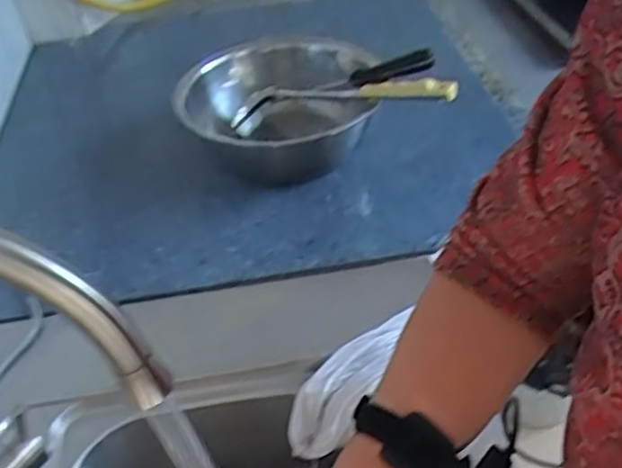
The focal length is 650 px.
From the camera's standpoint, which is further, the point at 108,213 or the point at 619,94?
the point at 108,213

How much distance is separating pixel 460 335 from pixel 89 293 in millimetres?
234

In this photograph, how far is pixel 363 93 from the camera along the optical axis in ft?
2.824

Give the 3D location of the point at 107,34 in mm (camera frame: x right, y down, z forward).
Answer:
(-422, -413, 1357)

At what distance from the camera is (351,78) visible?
908 millimetres

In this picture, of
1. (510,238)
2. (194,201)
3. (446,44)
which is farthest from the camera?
(446,44)

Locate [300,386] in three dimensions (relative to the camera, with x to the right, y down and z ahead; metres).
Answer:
(-0.010, 0.155, 0.665)

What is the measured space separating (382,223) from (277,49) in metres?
0.377

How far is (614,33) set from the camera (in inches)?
10.81

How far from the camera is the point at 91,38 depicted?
137.1 centimetres

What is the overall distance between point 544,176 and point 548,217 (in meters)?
0.022

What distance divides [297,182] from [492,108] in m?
0.335

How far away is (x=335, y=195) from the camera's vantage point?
0.883 metres

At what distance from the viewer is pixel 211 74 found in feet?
3.330

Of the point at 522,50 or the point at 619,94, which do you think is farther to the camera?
the point at 522,50

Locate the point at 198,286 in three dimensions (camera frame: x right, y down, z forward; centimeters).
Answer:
(-13.2, 6.2, 76.8)

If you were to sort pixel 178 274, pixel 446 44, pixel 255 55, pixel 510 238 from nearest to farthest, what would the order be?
pixel 510 238 < pixel 178 274 < pixel 255 55 < pixel 446 44

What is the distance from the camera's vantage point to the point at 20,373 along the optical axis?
2.324 feet

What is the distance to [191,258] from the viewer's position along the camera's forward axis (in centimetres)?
80.0

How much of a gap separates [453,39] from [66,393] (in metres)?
0.889

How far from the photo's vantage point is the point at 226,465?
2.428 feet

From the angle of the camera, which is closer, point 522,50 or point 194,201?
point 194,201

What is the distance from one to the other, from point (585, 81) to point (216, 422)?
20.57 inches
